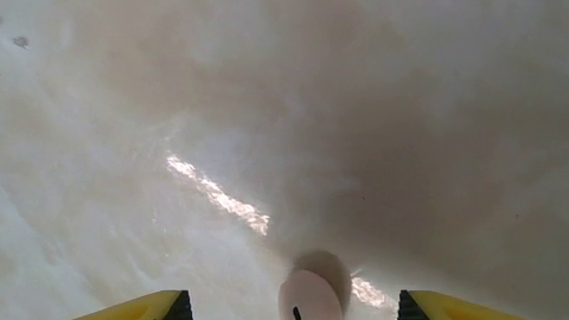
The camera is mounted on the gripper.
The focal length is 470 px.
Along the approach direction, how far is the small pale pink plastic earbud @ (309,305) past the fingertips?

Roughly 15 mm ahead of the tips.

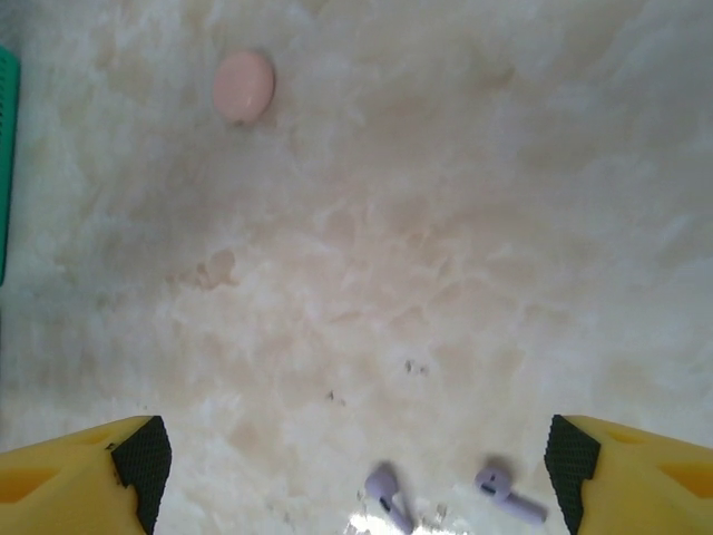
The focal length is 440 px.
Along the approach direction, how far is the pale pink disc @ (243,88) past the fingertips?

Roughly 244 mm ahead of the tips.

